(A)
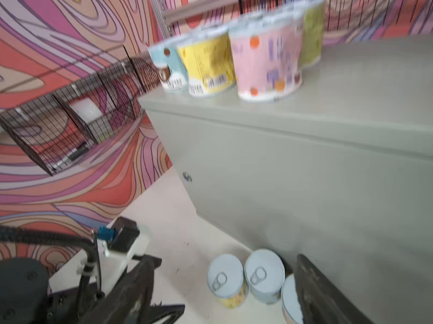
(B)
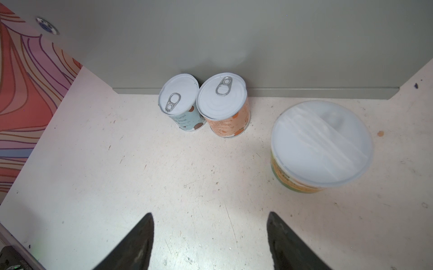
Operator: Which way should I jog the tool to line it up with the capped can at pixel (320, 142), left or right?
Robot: right
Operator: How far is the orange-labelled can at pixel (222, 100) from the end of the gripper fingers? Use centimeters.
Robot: 15.5
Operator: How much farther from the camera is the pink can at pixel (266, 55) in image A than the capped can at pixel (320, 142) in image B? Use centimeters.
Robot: 4.6
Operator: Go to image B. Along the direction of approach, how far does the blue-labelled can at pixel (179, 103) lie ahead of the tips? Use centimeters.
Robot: 17.6
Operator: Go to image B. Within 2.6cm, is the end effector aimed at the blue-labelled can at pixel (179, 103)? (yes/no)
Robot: No
